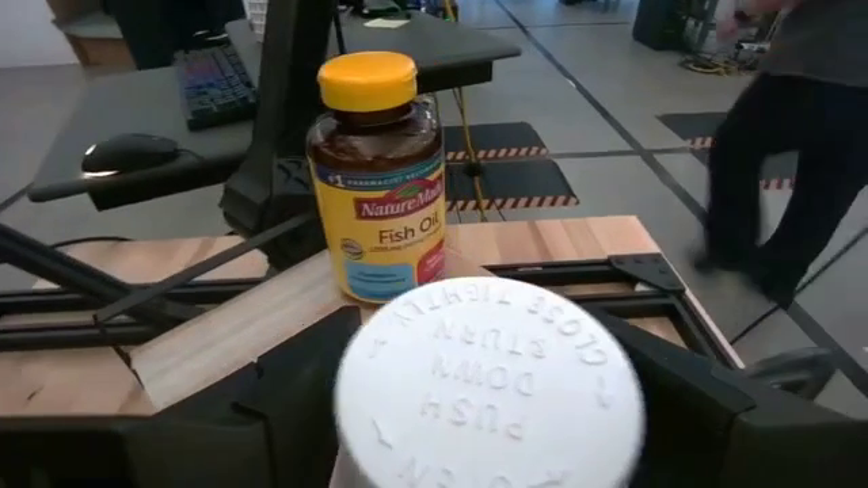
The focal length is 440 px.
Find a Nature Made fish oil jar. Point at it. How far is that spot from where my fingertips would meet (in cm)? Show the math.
Where the fingertips would meet: pixel (473, 320), depth ≈ 10.9 cm
Nature Made fish oil jar: pixel (379, 176), depth ≈ 21.1 cm
Ahead = object depth - fingertip depth = 21.1 - 10.9 = 10.2 cm
Right of the fingertips ≈ -3.5 cm
Down from the fingertips ≈ -5.1 cm
Distance = √(ahead² + right² + down²) = √(10.2² + (-3.5)² + (-5.1)²) = 11.9 cm
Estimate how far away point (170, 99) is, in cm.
85.0
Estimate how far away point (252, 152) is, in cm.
36.0
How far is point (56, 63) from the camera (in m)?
4.594
